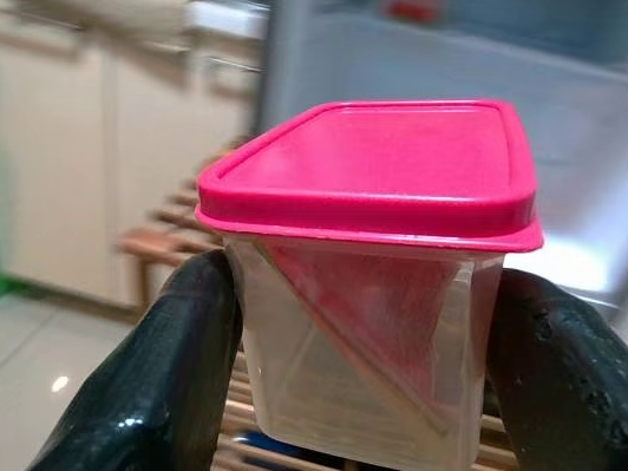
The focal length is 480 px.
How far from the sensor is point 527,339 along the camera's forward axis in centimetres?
8.0

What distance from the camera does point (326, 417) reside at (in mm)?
112

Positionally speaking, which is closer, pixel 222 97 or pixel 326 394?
pixel 326 394

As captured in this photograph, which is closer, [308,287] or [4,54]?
[308,287]

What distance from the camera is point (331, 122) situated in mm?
138

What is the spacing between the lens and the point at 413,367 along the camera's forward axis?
3.75 inches

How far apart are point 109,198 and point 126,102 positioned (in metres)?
0.212

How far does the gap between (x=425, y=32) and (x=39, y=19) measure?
0.720 m

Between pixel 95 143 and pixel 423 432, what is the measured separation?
982 millimetres

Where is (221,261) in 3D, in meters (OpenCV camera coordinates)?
(-0.019, 0.005, 0.099)

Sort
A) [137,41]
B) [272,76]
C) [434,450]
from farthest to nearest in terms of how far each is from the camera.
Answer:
[137,41] > [272,76] > [434,450]

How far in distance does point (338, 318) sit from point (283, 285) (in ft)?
0.041

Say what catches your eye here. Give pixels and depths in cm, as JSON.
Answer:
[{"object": "pink lid", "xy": [371, 174], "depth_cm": 8.8}]

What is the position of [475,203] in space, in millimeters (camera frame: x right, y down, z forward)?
(24, -5, 71)

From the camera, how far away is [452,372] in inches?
3.64

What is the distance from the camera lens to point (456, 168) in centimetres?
8.7

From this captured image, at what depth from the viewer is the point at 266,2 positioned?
386 millimetres

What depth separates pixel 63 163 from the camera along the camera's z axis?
3.200 feet
